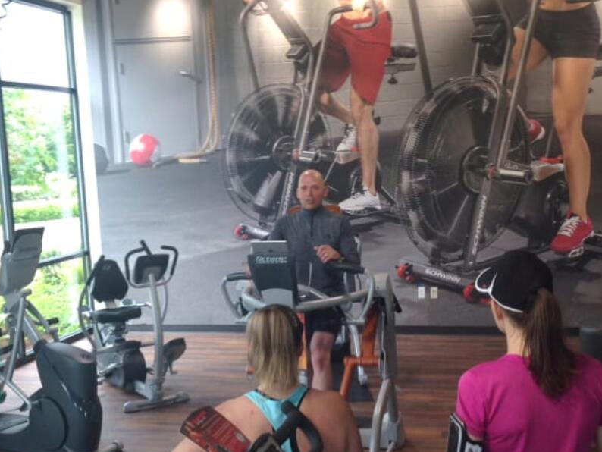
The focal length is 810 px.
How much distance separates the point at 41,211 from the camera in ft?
24.5

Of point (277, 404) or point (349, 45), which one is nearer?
point (277, 404)

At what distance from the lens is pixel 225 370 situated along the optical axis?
6509mm

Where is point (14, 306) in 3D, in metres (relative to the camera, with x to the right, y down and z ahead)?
(-1.88, 0.52, 5.32)

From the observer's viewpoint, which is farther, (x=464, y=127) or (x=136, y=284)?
(x=464, y=127)

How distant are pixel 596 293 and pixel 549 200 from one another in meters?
0.89

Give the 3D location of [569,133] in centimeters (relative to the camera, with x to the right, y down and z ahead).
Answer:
(230, -79, 697)

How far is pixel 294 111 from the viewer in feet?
25.1

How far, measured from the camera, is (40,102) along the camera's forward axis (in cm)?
746

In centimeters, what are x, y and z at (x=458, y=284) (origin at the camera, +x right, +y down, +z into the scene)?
(138, 52, 712)

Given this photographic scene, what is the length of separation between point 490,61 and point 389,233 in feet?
5.73

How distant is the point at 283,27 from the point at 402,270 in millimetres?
2514

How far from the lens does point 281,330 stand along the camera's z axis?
2045 millimetres

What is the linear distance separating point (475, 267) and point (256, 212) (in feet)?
7.03

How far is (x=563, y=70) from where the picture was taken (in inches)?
273

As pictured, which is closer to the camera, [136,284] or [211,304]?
[136,284]

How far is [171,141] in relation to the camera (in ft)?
26.1

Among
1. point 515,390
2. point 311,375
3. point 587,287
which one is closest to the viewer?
point 515,390

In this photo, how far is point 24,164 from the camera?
23.6 ft

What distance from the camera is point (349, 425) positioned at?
1.98 meters

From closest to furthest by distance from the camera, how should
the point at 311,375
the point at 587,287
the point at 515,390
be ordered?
the point at 515,390 → the point at 311,375 → the point at 587,287

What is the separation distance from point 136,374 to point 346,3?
12.5 ft

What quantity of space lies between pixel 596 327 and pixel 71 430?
291 centimetres
